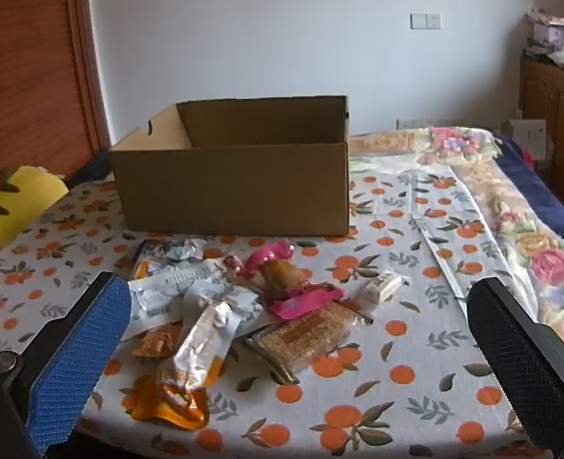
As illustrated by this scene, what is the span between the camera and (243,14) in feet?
6.463

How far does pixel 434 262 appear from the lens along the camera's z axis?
43.0 cm

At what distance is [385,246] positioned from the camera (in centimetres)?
46.7

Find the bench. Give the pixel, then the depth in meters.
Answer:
(395, 390), 0.296 meters

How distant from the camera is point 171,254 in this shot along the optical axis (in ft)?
1.514

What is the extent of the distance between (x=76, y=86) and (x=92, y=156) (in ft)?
0.860

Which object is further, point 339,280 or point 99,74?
point 99,74

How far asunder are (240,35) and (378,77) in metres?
0.798

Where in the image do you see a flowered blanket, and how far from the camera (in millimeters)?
(541,250), 786 millimeters

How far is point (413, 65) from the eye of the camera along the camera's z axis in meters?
2.004

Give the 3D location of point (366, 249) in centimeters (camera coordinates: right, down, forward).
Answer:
(9.8, 2.5, 46.7)

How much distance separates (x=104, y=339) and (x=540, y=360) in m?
0.103

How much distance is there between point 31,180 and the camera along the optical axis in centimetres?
76.5

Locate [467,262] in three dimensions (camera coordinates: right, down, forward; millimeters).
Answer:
(205, 42, 422)

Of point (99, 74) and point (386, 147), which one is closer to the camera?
point (386, 147)

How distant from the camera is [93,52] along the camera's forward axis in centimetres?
206.7

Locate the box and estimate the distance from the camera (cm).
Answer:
(237, 176), 46.7 cm

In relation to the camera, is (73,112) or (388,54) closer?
(73,112)

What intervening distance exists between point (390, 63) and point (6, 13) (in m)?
1.853

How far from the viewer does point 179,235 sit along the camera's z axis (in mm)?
529
